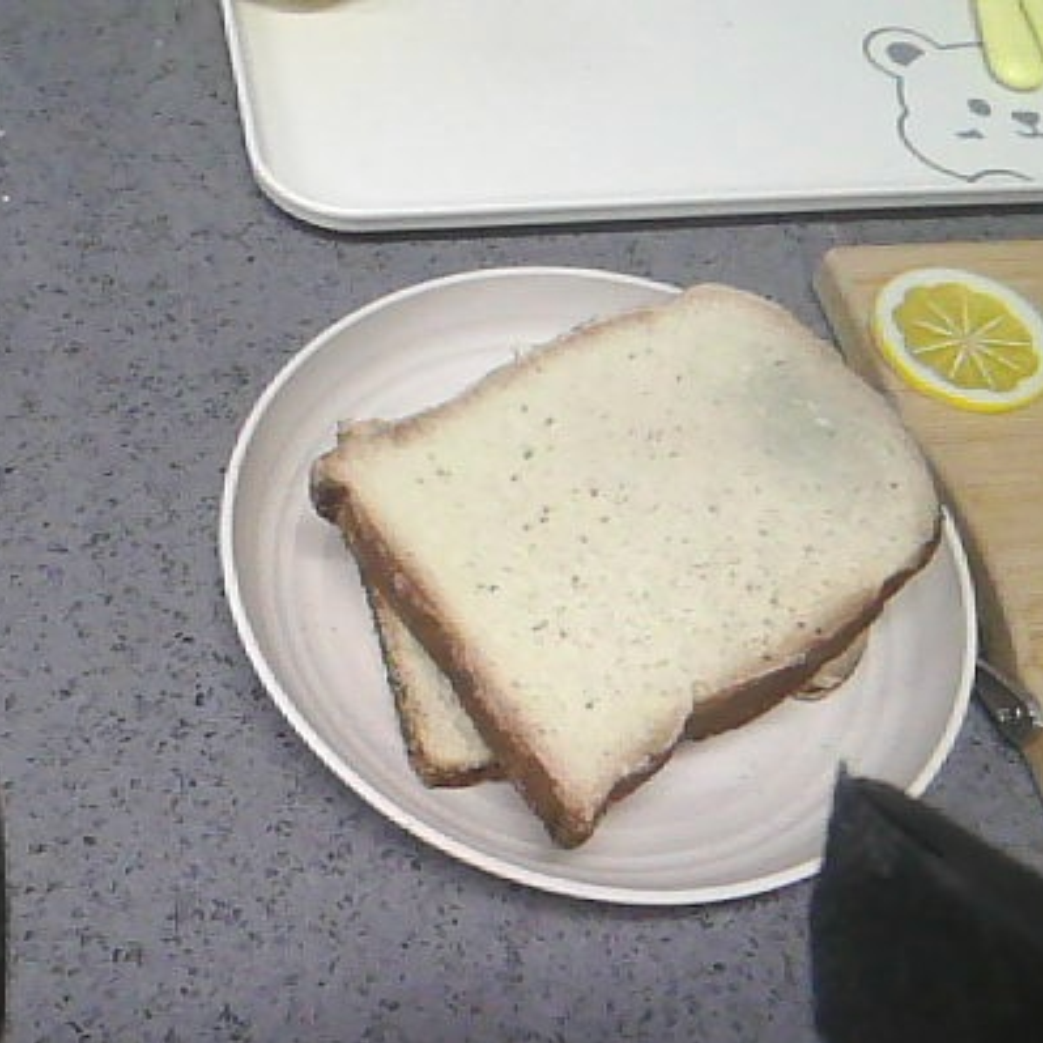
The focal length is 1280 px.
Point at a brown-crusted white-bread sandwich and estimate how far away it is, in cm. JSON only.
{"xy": [660, 516], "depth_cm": 30.8}
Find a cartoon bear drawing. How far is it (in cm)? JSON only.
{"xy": [973, 129], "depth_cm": 48.9}
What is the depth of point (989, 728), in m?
0.350
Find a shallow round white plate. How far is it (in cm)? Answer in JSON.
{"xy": [730, 822], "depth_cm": 31.7}
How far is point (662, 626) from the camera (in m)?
0.294
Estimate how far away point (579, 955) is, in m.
0.300
